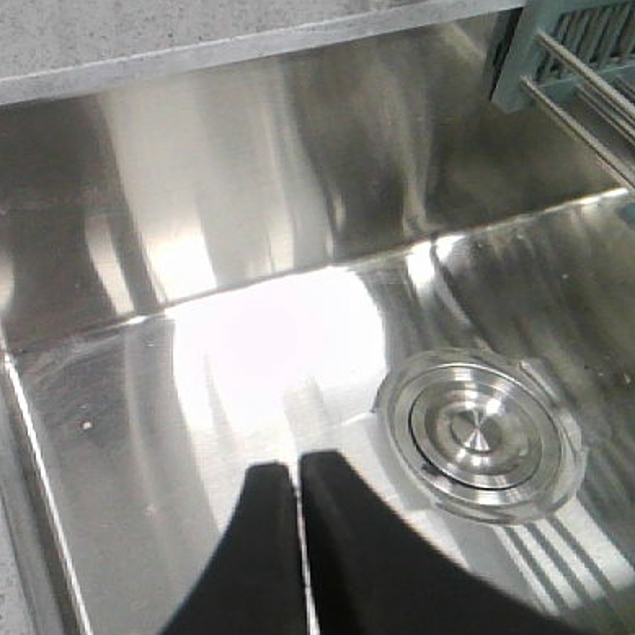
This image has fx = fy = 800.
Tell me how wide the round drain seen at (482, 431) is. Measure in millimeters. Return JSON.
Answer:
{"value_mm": 128}
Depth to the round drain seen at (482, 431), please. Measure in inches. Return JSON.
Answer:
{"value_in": 20.5}
